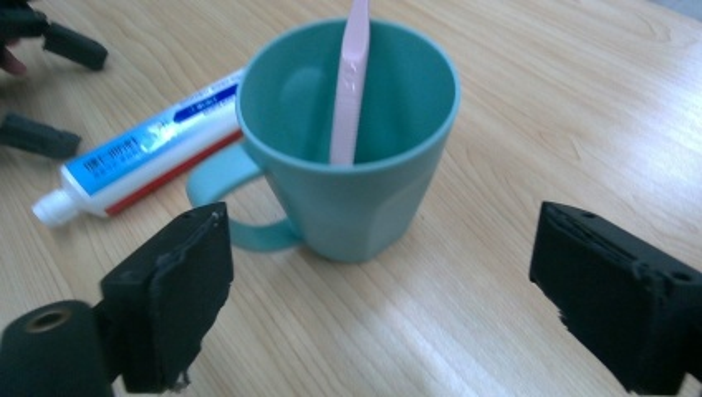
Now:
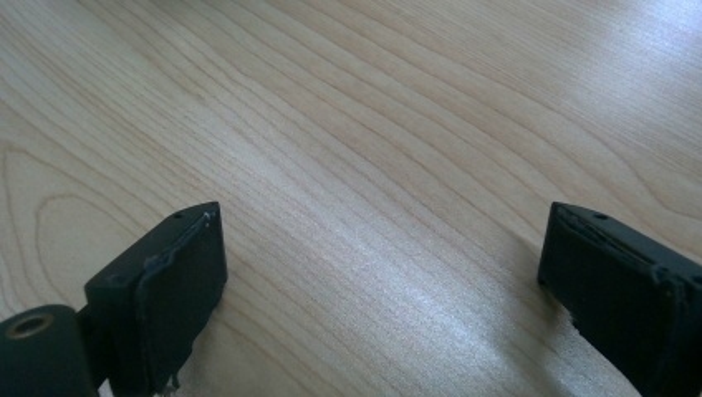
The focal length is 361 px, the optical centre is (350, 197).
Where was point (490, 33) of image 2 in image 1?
[540, 358]
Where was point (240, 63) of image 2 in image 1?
[337, 367]
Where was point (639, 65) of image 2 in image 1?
out of view
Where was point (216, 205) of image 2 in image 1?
on the gripper
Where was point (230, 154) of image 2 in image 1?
out of view
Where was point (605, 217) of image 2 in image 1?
on the gripper
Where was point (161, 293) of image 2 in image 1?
on the gripper
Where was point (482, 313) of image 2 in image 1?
out of view
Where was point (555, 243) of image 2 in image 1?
on the gripper
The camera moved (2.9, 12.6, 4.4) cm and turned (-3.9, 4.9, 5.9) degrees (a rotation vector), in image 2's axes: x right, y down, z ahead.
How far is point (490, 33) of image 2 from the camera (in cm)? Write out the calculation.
Match in image 1: (540, 358)
Lens distortion: small
With the camera's turn undone = (540, 358) rotated by (3.9, -4.9, -5.9) degrees = (511, 306)
Parallax in y = 306 - 33 = 273 px
Pixels from centre = 306 - 197 = 109 px
Depth = (focal length * move down - pixels from centre * move ahead) / parallax = (361 * 12.6 - 109 * 4.4) / 273 = (4548.6 - 479.6) / 273 = 4069 / 273 = 14.9 cm
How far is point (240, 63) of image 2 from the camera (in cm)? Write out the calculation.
Match in image 1: (337, 367)
Lens distortion: small
With the camera's turn undone = (337, 367) rotated by (3.9, -4.9, -5.9) degrees = (323, 341)
Parallax in y = 341 - 63 = 278 px
Pixels from centre = 341 - 197 = 144 px
Depth = (focal length * move down - pixels from centre * move ahead) / parallax = (361 * 12.6 - 144 * 4.4) / 278 = (4548.6 - 633.6) / 278 = 3915 / 278 = 14.1 cm
